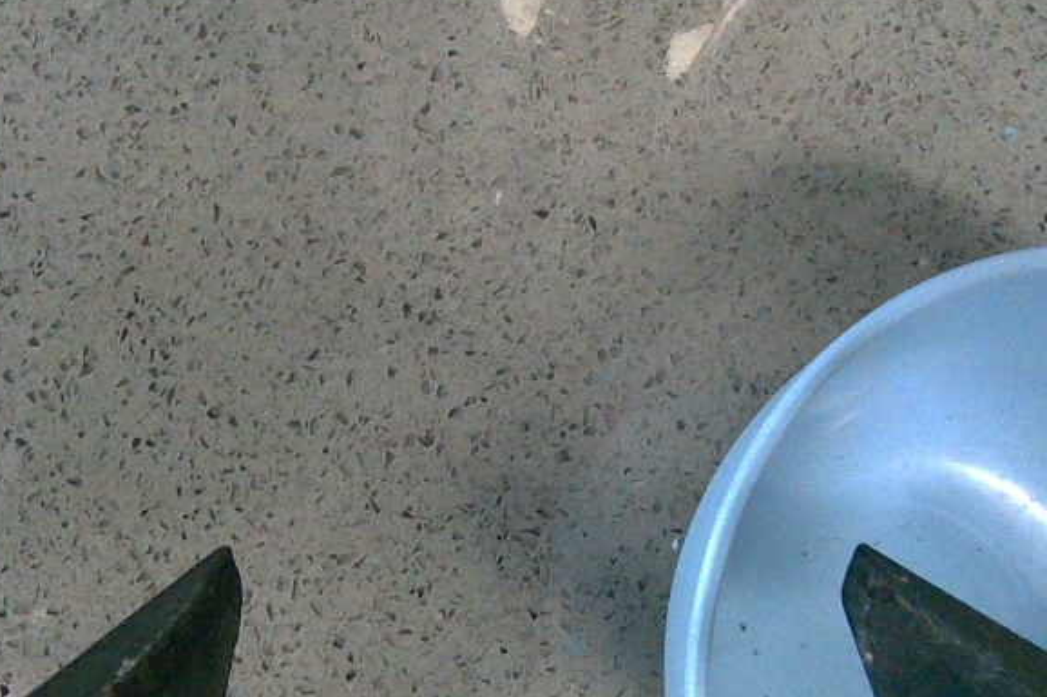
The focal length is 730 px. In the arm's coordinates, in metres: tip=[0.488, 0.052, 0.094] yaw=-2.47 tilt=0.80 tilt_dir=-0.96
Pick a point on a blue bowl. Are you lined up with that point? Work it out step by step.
Blue bowl: at (904, 446)
Where the gripper would land if lowered vertically: (489, 588)
Error right in the image: about 0.088 m
Error up in the image: about 0.031 m
Image right, in the arm's axes = (cos(yaw), sin(yaw)) = (cos(-2.47), sin(-2.47)) = (-0.783, -0.622)
Image up, in the arm's axes = (-sin(yaw), cos(yaw)) = (0.622, -0.783)
Move = error right * image right + error up * image up = 0.088 * (-0.783, -0.622) + 0.031 * (0.622, -0.783) = (-0.050, -0.079) m
New position = tip + move = (0.488, 0.052) + (-0.050, -0.079) = (0.438, -0.027) m
Length of the move = sqrt((-0.050)^2 + (-0.079)^2) = 0.093 m
Lined up (within 0.02 m)? 0.093 >= 0.02, so no
